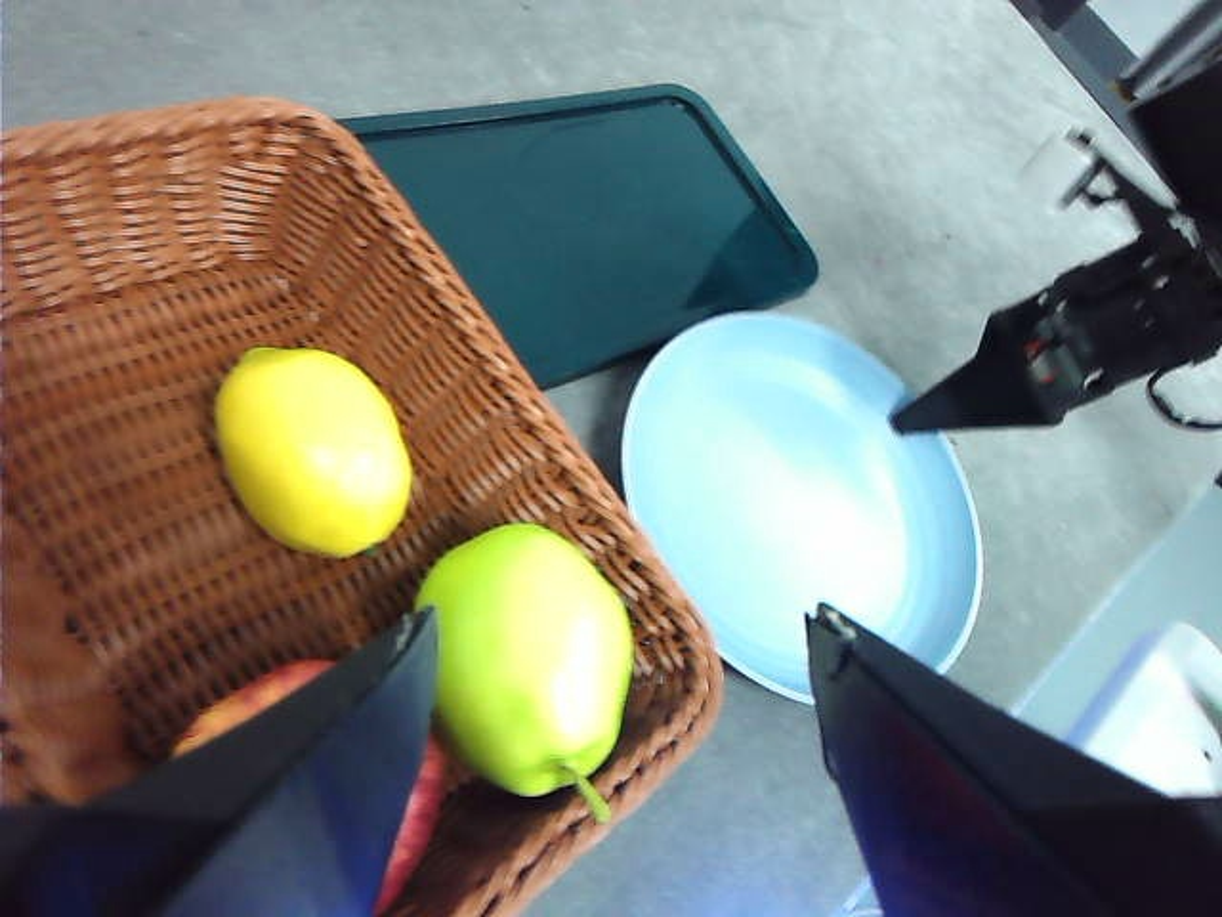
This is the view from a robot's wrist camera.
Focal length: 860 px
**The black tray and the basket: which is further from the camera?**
In terms of distance to the camera, between the black tray and the basket the larger belongs to the black tray.

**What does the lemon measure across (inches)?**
To fit around the lemon, the fingers should spread 2 inches.

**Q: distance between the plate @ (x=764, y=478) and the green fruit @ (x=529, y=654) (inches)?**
Taking depth into account, the plate and the green fruit are 9 inches apart.

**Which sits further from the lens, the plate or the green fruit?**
Of the green fruit and the plate, the one farther from the camera is the plate.

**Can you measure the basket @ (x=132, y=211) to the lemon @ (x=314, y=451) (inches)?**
The real-world distance between the basket and the lemon is approximately 5 inches.

